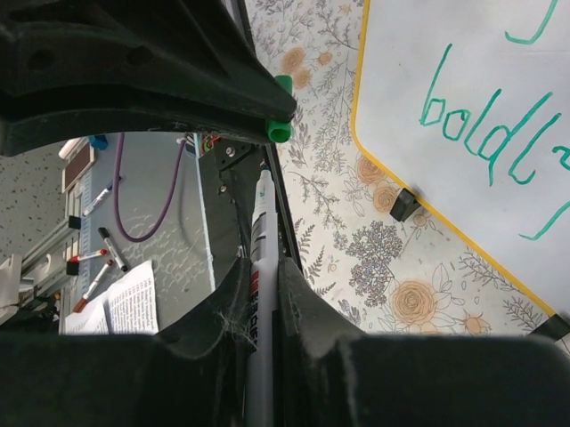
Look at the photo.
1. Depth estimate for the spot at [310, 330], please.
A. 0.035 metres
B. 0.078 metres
B. 0.078 metres
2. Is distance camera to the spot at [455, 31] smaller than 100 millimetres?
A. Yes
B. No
B. No
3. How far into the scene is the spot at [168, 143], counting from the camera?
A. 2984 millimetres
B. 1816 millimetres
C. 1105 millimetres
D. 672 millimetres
D. 672 millimetres
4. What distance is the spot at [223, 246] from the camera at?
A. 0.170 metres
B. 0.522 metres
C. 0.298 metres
B. 0.522 metres
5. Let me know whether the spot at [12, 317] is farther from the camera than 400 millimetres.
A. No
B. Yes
B. Yes
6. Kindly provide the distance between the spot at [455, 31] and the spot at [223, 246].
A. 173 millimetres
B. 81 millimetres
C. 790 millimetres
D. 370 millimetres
D. 370 millimetres
